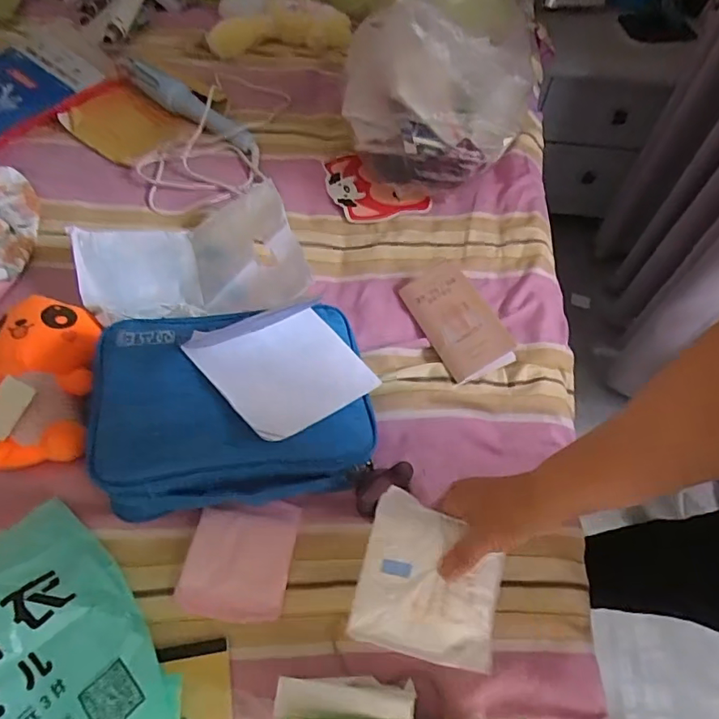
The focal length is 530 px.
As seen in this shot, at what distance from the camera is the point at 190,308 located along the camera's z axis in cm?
66.7

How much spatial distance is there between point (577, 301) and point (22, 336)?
1297mm

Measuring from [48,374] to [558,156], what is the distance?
1214 millimetres

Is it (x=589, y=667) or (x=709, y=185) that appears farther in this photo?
(x=709, y=185)

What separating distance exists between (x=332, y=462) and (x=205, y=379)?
5.79 inches

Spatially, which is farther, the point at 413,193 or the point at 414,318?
the point at 413,193

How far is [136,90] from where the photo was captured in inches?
37.17

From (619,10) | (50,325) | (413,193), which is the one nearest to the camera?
(50,325)

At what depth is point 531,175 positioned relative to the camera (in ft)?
2.802

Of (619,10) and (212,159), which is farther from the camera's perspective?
(619,10)

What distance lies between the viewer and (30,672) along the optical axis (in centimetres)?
45.0

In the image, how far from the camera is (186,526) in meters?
0.553

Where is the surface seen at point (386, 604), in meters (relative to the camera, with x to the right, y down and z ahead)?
(0.023, 0.205, 0.444)

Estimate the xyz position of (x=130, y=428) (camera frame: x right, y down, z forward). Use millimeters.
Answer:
(-213, 64, 493)

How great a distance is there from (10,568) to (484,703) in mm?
446

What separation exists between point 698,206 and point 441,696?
0.999 m

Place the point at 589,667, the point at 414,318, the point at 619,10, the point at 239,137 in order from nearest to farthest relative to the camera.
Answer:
the point at 589,667, the point at 414,318, the point at 239,137, the point at 619,10

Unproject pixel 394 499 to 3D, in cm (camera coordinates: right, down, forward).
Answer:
(3.1, 12.2, 46.2)

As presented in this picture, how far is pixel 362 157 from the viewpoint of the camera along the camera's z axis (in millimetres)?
848

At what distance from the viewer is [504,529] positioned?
1.370 ft

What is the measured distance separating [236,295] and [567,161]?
39.54 inches

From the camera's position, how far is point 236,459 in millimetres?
484

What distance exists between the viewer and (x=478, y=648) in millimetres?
461
